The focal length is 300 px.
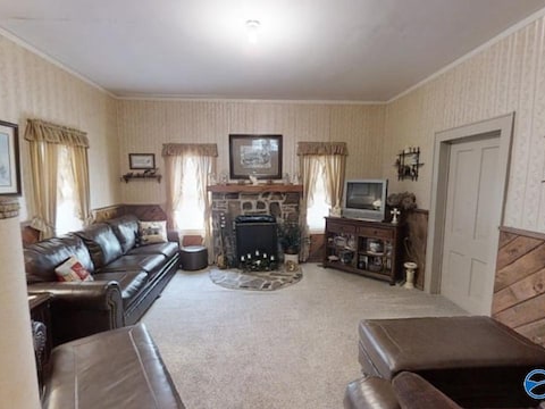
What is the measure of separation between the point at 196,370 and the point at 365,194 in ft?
11.1

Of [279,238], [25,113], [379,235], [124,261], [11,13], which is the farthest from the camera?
[279,238]

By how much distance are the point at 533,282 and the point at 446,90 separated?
2290mm

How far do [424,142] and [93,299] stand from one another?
418 cm

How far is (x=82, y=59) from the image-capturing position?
3.34 meters

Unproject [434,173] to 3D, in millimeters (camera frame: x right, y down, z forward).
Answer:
(2061, -396, 3796)

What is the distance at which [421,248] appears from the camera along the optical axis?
13.3 feet

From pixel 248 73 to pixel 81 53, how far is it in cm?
184

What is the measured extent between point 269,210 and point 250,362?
3.01m

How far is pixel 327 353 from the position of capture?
8.49ft

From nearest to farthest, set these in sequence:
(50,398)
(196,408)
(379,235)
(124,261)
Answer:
(50,398), (196,408), (124,261), (379,235)

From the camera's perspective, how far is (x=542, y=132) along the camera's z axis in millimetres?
2383

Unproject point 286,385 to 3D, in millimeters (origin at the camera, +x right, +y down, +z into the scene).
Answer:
(106, 1340, 2201)

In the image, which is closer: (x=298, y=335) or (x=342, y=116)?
(x=298, y=335)

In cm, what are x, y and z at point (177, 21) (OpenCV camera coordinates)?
(-80, -154, 251)

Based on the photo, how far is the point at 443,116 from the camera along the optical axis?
11.9 feet

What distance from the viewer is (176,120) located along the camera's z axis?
498cm

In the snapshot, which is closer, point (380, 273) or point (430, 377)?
point (430, 377)

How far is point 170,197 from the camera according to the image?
5041mm

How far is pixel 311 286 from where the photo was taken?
4.11 metres

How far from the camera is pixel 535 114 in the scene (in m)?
2.43

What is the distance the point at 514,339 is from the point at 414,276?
239 cm

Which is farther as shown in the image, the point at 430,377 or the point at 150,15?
the point at 150,15
